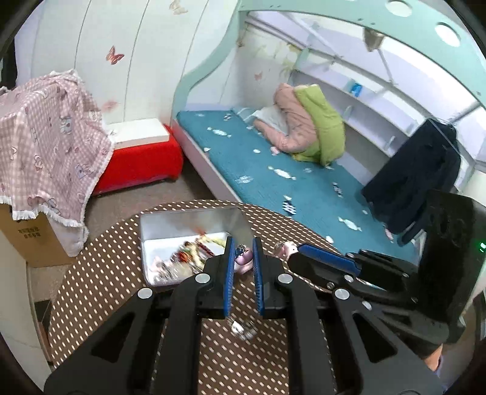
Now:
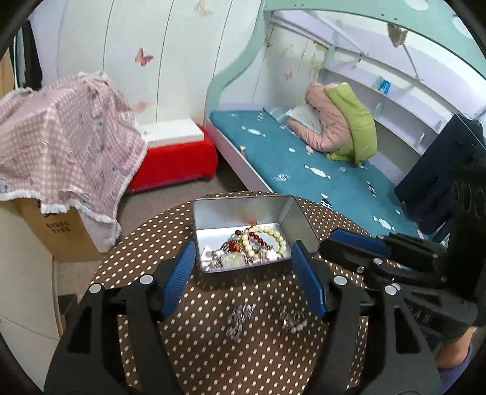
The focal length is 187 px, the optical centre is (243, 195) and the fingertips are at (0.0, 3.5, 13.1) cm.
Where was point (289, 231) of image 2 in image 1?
[239, 239]
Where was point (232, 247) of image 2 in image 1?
[180, 258]
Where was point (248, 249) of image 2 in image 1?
[196, 260]
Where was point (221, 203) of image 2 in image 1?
[170, 215]
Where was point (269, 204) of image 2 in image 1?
[217, 215]
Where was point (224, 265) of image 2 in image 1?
[173, 275]
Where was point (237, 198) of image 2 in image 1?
[184, 211]
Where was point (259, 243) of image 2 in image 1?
[207, 254]
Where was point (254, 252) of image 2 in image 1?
[202, 262]
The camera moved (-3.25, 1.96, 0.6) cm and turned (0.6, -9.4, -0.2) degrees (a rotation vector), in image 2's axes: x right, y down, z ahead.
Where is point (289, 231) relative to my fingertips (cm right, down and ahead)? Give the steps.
Same point in image 1: (239, 239)
Lens distortion: too large to triangulate
Depth ≈ 27.5 cm
Right of the camera ≈ 7.1 cm
Down from the camera ≈ 5.4 cm
Offset = (right, down, depth) - fingertips = (7.1, 5.4, 27.5) - (0.0, 3.5, 13.1) = (7.1, 1.9, 14.4) cm
Between the fingers? no
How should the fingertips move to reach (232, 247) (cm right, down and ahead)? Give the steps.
Same point in image 1: (180, 258)
Lens distortion: too large to triangulate
Depth ≈ 24.7 cm
Right of the camera ≈ -1.5 cm
Down from the camera ≈ 7.1 cm
Offset = (right, down, depth) - fingertips = (-1.5, 7.1, 24.7) - (0.0, 3.5, 13.1) = (-1.5, 3.6, 11.6) cm
Between the fingers? no
